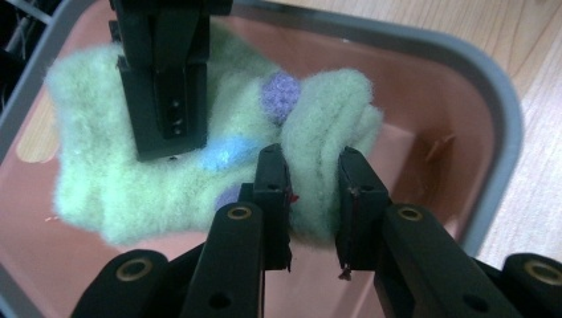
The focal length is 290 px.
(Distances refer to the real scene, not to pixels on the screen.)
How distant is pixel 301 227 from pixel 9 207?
0.227m

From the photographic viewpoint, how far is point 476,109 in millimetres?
104

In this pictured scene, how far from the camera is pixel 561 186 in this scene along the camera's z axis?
0.488ft

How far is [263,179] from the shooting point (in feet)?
0.259

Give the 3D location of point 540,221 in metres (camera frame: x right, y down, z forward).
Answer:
(0.135, 0.033, 0.148)

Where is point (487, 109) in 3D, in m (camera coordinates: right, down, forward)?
(0.069, -0.017, 0.095)

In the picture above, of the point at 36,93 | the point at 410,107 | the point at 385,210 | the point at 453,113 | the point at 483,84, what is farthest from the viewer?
the point at 36,93

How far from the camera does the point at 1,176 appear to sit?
19.7 centimetres

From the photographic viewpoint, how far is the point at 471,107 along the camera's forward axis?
0.353 feet

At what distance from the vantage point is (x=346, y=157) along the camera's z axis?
93mm

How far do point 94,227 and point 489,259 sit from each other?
183 millimetres

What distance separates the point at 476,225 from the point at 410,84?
66mm

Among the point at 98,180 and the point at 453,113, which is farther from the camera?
the point at 453,113

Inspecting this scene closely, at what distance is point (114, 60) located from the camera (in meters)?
0.079

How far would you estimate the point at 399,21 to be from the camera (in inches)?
7.83

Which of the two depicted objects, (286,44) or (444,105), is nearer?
(444,105)
